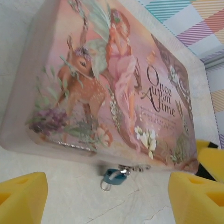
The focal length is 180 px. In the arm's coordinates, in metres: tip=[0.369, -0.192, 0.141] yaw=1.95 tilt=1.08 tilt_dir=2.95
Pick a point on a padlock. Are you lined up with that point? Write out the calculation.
Padlock: at (114, 176)
Where the gripper would land if it went straight down: (68, 183)
Gap right in the image ≈ 0.098 m
Gap up in the image ≈ 0.008 m
Image right, in the arm's axes = (cos(yaw), sin(yaw)) = (cos(1.95), sin(1.95)) = (-0.370, 0.929)
Image up, in the arm's axes = (-sin(yaw), cos(yaw)) = (-0.929, -0.370)
Move = gap right × image right + gap up × image up = 0.098 × (-0.370, 0.929) + 0.008 × (-0.929, -0.370) = (-0.044, 0.088) m
Target = tip + move = (0.369, -0.192) + (-0.044, 0.088) = (0.325, -0.104) m
Distance to move = √((-0.044)² + 0.088²) = 0.098 m
Lined up (within 0.02 m)? 0.098 ≥ 0.02, so no
